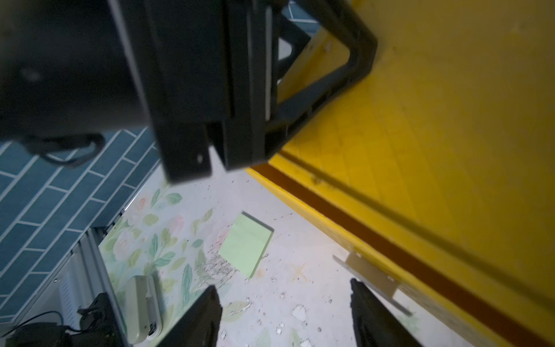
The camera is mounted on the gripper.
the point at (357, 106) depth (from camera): 98 mm
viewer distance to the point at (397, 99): 92 mm
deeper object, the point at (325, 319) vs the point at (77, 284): the point at (77, 284)
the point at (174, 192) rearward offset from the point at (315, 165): 372 mm
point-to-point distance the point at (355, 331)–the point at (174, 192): 474 mm
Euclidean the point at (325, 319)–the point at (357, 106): 262 mm
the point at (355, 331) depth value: 88 mm
